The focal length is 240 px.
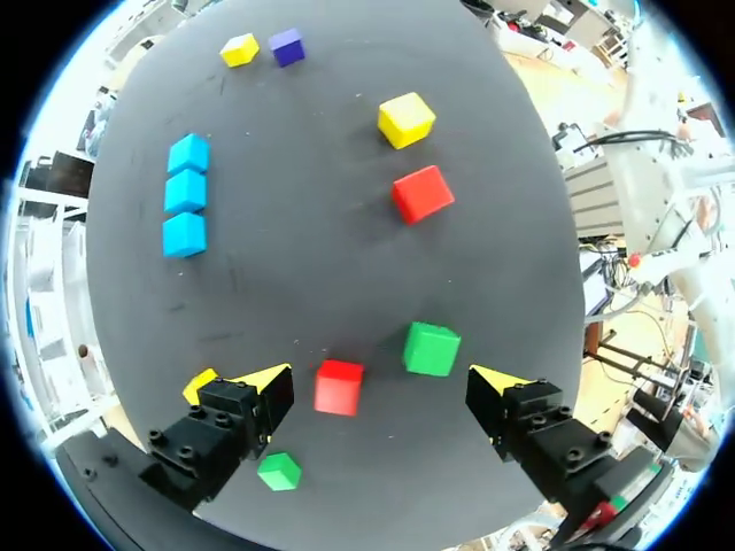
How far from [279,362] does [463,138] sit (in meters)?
0.249

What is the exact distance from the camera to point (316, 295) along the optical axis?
0.591ft

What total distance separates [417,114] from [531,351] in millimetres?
228

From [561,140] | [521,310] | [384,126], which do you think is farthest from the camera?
[561,140]

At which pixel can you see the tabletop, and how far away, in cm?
(300, 277), 17.9 cm

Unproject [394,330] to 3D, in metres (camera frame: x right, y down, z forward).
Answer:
(0.012, 0.038, 0.184)

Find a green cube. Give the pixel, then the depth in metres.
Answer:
(433, 348), 0.155 metres

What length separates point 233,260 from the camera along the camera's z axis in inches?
6.92

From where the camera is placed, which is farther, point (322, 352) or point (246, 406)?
point (322, 352)

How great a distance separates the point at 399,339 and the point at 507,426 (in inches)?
4.86

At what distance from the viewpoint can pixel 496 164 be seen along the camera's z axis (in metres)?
0.179

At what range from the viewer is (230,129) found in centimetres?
16.7

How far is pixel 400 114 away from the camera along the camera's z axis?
0.143m

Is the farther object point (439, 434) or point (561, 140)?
point (561, 140)

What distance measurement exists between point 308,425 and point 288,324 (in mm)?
99

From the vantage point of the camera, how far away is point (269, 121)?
16.9cm

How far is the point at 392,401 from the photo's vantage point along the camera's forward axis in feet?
0.617

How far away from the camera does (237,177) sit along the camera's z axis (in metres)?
0.171

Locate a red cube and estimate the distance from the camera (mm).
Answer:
(339,387), 155 mm

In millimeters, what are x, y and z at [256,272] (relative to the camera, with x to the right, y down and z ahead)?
(-98, -6, 177)
